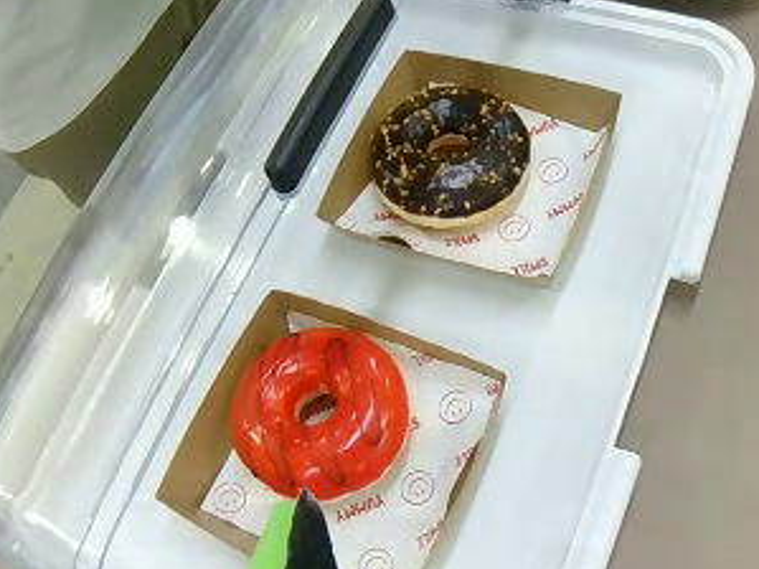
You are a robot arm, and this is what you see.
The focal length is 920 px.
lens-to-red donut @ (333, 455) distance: 43.0 cm
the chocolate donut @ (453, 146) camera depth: 52.7 cm
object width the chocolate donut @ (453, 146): 9.0 cm
